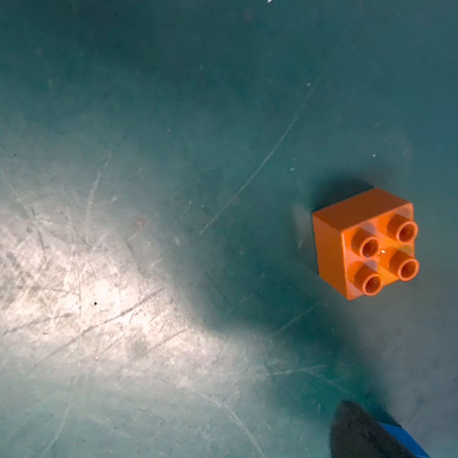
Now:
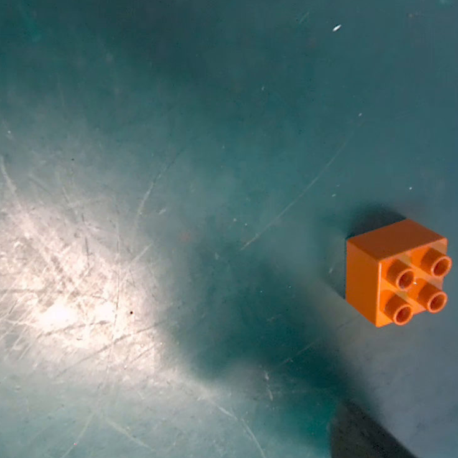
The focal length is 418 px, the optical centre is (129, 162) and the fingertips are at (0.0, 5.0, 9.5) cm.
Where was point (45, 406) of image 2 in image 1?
[20, 402]
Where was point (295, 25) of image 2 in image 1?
[227, 0]
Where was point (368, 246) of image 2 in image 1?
[331, 218]
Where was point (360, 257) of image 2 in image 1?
[325, 230]
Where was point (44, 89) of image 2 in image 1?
out of view
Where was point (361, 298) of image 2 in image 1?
[331, 271]
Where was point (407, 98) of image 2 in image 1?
[357, 62]
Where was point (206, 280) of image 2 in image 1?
[168, 265]
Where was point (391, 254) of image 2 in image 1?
[354, 223]
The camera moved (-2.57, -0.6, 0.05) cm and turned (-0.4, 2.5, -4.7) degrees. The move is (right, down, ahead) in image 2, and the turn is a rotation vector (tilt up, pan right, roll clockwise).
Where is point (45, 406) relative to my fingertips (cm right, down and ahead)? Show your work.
Match in image 1: (20, 402)
Lens distortion: small
With the camera's turn undone = (20, 402) rotated by (0.4, -2.5, 4.7) degrees = (-19, 391)
Shift in x = -19 - 45 = -64 px
Pixels from centre = -19 - 129 = -148 px
Depth = (focal length × move right - pixels from centre × move ahead) / shift = (418 × (-2.57) - (-148) × 0.05) / (-64) = (-1074.26 - (-7.4)) / (-64) = -1066.86 / (-64) = 16.7 cm
Right of the camera ≈ -3.3 cm
Down from the camera ≈ 9.1 cm
Offset = (right, down, depth) - fingertips = (-3.3, 9.1, 16.7) - (0.0, 5.0, 9.5) = (-3.3, 4.1, 7.2) cm
Would closing now pinch that exact spot? no
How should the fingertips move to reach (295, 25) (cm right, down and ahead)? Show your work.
Match in image 1: (227, 0)
Lens distortion: small
With the camera's turn undone = (227, 0) rotated by (0.4, -2.5, 4.7) degrees = (221, 6)
Shift in x = 221 - 295 = -74 px
Pixels from centre = 221 - 129 = 92 px
Depth = (focal length × move right - pixels from centre × move ahead) / shift = (418 × (-2.57) - 92 × 0.05) / (-74) = (-1074.26 - 4.6) / (-74) = -1078.86 / (-74) = 14.6 cm
Right of the camera ≈ 5.8 cm
Down from the camera ≈ -4.4 cm
Offset = (right, down, depth) - fingertips = (5.8, -4.4, 14.6) - (0.0, 5.0, 9.5) = (5.8, -9.4, 5.1) cm
Would closing now pinch that exact spot? no
